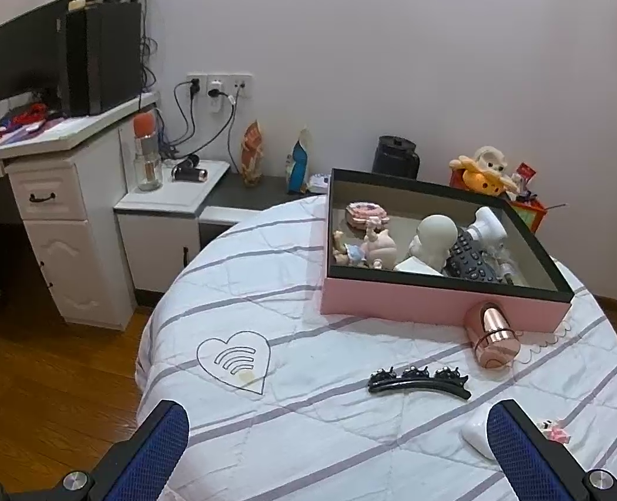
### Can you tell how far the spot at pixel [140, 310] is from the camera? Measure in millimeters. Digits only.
1310

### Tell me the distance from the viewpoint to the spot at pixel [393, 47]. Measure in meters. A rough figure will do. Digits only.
1.09

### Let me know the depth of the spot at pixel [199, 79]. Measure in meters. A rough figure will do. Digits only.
1.20

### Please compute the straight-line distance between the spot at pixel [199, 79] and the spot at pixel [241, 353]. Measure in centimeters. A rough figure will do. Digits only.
121

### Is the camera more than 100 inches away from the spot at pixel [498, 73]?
no

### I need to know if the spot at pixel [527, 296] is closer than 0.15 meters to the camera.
no

